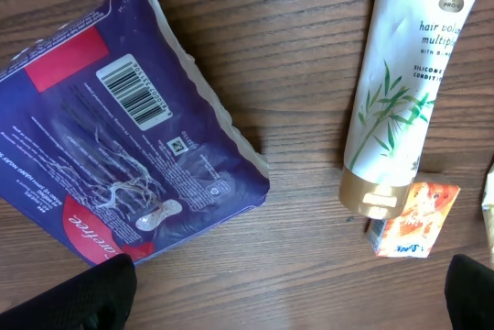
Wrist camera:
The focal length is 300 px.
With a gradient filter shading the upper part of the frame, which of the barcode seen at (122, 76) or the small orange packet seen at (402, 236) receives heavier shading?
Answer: the barcode
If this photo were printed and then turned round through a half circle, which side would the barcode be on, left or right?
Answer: right
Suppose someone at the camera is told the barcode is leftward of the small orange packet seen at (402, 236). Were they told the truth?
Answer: yes
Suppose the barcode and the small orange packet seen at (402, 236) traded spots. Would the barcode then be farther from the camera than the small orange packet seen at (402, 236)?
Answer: yes
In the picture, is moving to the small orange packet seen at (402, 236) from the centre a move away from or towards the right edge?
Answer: towards
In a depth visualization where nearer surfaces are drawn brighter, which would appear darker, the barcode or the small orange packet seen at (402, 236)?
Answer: the small orange packet
